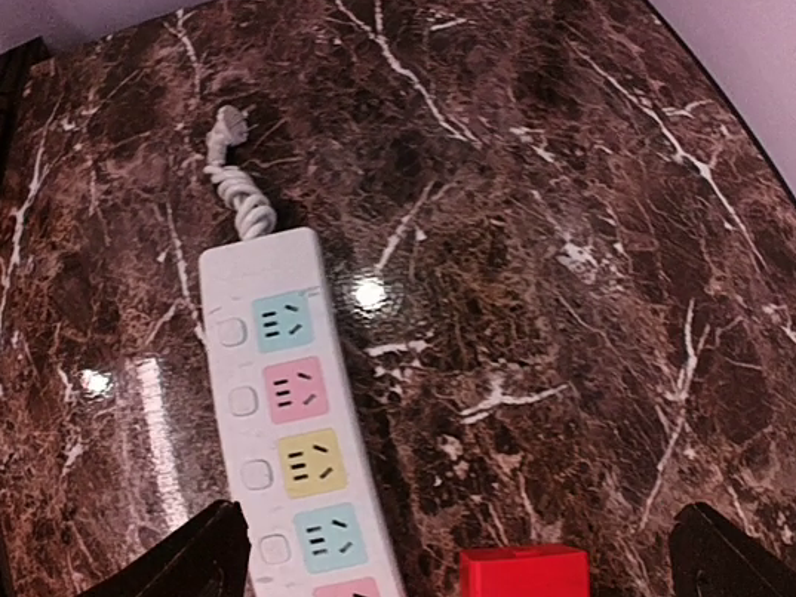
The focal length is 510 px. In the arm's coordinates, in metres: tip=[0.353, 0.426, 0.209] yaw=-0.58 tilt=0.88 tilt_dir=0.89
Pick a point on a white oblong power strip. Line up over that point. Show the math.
White oblong power strip: pixel (323, 572)
Going straight down, the gripper lands at: (424, 513)
Error right in the picture ≈ -0.054 m
Error up in the picture ≈ -0.034 m
Picture right, in the arm's axes = (cos(yaw), sin(yaw)) = (cos(-0.58), sin(-0.58)) = (0.836, -0.548)
Picture up, in the arm's axes = (-sin(yaw), cos(yaw)) = (0.548, 0.836)
Move = error right × picture right + error up × picture up = -0.054 × (0.836, -0.548) + (-0.034) × (0.548, 0.836) = (-0.064, 0.001) m
Goal = tip + move = (0.353, 0.426) + (-0.064, 0.001) = (0.289, 0.427) m
Distance to move = √((-0.064)² + 0.001²) = 0.064 m
Already lined up (within 0.02 m)? 0.064 ≥ 0.02, so no
